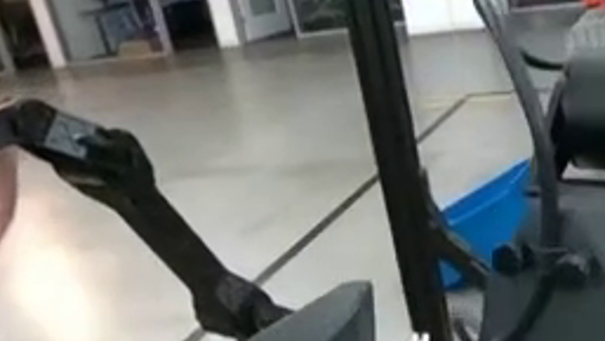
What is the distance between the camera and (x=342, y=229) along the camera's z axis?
3.577m

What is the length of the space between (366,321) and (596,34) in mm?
2892

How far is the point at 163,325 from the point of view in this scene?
10.428ft

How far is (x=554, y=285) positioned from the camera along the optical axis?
26.1 centimetres

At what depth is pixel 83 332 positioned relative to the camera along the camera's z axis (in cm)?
330.8

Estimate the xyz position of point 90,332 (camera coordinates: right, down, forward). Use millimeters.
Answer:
(-819, 653, 3288)

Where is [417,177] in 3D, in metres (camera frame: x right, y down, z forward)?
(0.119, 0.007, 0.767)

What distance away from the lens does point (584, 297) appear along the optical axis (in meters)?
0.253

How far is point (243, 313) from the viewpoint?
0.913 m

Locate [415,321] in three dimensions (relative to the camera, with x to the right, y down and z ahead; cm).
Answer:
(12.4, 16.5, 82.1)

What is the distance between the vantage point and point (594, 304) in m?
0.250

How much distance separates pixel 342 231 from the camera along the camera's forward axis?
3546 mm

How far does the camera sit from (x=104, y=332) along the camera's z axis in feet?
10.674
